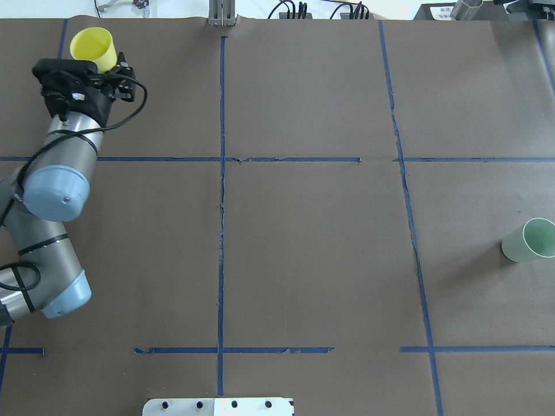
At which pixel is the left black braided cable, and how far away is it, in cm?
(14, 198), 57.7 cm
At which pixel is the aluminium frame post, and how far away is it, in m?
(221, 13), 0.992 m
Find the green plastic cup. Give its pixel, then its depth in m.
(538, 238), 0.804 m
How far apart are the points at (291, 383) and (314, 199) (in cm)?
36.9
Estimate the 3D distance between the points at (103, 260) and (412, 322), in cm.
61.9
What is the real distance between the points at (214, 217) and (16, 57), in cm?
64.1
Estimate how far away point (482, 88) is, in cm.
97.4
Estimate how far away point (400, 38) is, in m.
1.022
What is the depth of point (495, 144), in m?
0.915
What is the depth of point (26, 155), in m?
0.897
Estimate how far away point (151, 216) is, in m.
0.851
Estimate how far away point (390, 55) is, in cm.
100.1
